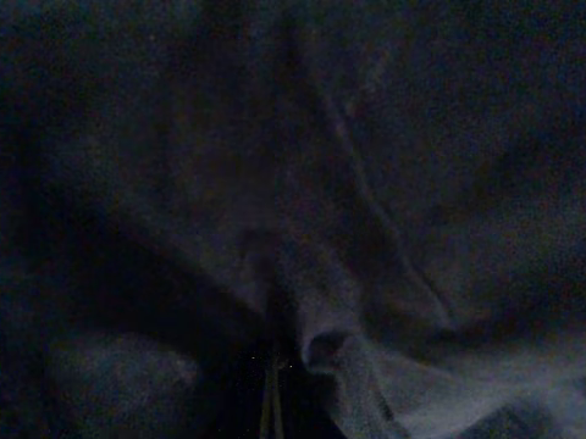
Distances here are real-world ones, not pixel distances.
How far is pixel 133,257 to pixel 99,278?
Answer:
0.9 cm
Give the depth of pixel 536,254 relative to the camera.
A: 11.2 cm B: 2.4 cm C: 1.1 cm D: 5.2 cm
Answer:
A
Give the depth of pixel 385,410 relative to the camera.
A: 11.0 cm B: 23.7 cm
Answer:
A
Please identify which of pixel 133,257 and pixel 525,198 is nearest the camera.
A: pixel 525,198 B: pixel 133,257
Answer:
B
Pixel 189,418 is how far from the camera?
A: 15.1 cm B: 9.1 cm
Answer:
B
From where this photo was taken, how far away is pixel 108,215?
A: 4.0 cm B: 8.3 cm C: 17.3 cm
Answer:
B
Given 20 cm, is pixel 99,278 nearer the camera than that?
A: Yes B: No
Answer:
A
